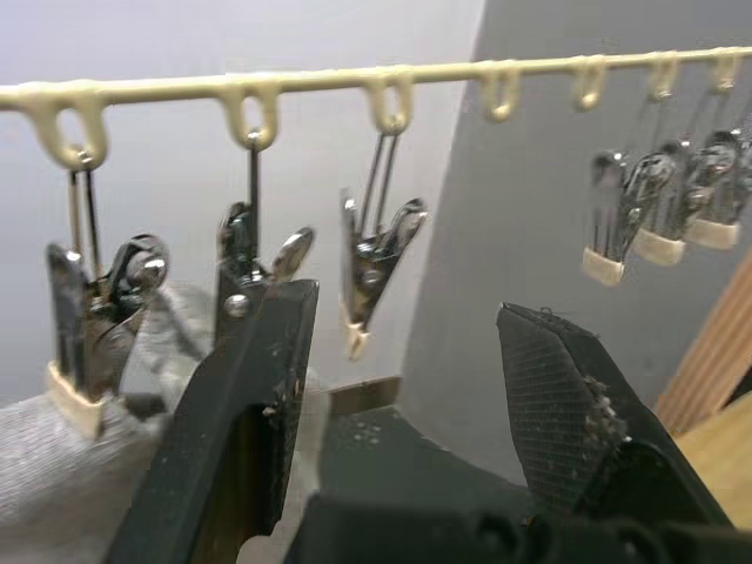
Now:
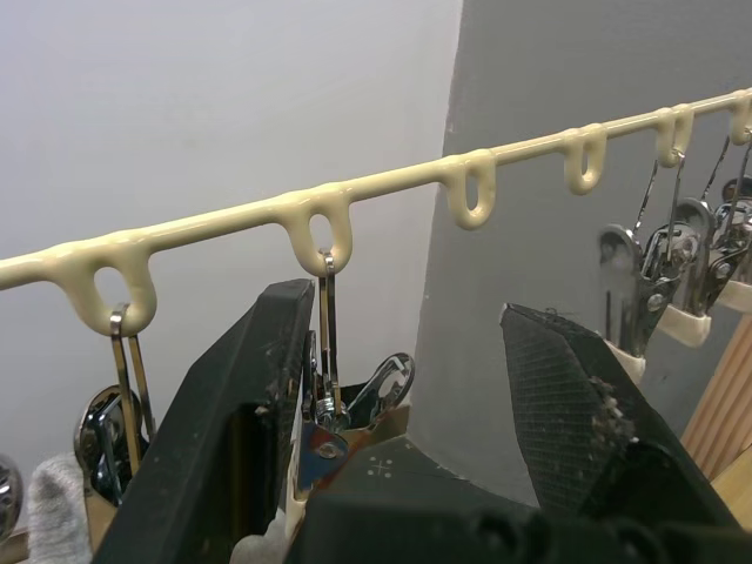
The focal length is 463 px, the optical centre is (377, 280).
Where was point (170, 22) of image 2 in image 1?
out of view
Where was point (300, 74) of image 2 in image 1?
[323, 30]
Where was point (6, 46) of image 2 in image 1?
out of view
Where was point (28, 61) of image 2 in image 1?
out of view
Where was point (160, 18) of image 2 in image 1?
out of view
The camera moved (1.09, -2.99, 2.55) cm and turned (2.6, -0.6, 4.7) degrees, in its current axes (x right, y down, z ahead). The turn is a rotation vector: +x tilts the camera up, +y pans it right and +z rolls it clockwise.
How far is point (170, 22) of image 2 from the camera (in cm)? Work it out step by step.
Match in image 1: out of view, so can't triangulate
Depth by eye ≈ 51.6 cm
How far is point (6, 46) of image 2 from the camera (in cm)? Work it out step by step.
Match in image 1: out of view, so can't triangulate
Depth by eye ≈ 45.3 cm
